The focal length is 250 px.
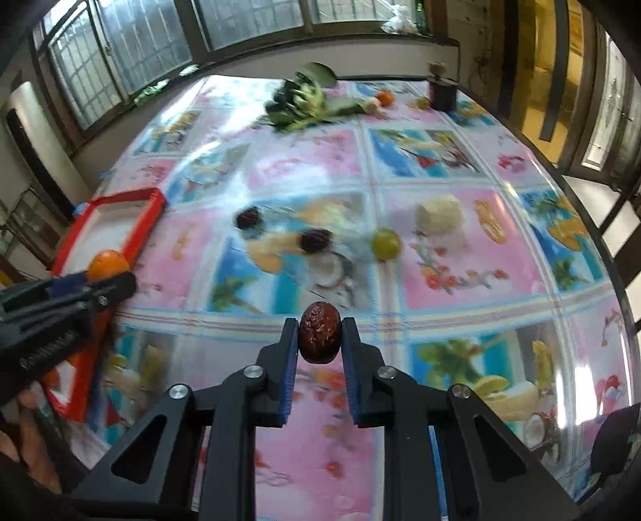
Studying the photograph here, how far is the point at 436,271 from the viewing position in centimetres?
16.9

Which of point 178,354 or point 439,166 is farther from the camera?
point 439,166

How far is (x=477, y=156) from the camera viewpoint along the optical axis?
0.797 feet

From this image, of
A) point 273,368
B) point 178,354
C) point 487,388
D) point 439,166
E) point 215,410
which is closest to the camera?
point 215,410

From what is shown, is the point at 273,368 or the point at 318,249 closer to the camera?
the point at 273,368

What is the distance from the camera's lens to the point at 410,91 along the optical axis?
406 mm

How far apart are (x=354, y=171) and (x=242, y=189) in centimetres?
12.7

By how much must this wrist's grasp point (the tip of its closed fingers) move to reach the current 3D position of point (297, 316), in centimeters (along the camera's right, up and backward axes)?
(-1.5, 0.0, -3.9)

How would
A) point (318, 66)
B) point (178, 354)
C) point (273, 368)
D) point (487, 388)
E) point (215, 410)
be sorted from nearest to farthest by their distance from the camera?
point (215, 410), point (273, 368), point (487, 388), point (178, 354), point (318, 66)

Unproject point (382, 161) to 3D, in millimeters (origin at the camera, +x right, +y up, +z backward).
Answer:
(73, 116, -255)

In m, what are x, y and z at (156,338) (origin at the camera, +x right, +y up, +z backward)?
(-0.139, -0.064, -0.173)

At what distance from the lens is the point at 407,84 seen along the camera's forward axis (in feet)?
1.44

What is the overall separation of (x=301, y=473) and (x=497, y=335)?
155mm

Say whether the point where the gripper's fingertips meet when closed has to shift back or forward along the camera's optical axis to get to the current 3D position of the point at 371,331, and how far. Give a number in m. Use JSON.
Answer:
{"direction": "forward", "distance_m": 0.025}

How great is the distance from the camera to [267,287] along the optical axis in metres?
0.19

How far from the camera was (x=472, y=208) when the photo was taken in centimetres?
19.7

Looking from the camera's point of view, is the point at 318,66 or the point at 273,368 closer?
the point at 273,368

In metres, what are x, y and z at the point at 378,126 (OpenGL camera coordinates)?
(0.089, 0.201, -0.312)

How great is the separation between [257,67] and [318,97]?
981 mm

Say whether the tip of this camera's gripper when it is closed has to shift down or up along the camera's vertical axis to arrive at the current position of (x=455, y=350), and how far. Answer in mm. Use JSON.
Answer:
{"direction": "down", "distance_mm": 19}

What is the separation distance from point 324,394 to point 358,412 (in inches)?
3.13

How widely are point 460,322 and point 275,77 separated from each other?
1336 millimetres

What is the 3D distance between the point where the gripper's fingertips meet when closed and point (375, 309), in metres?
0.05

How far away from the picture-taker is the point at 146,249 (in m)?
0.24

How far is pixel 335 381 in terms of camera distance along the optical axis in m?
0.14

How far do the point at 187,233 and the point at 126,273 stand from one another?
0.12 metres

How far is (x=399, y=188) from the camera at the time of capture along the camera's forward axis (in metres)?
0.23
